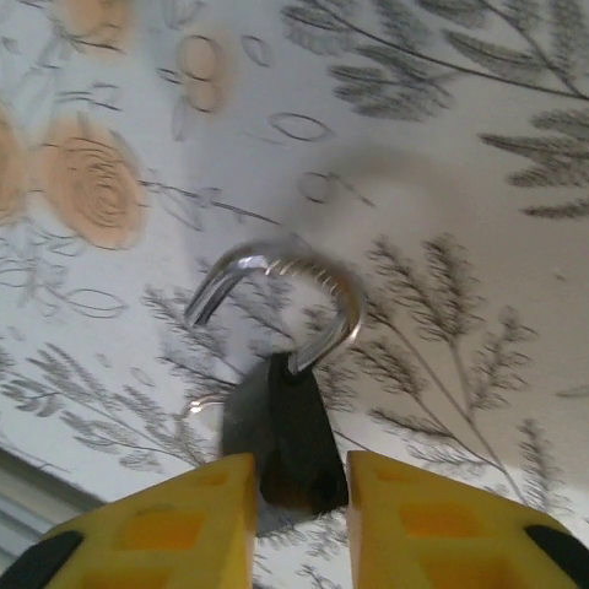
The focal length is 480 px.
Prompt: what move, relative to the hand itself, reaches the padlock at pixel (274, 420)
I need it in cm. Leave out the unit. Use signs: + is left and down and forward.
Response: (+0.5, -0.9, +0.6)

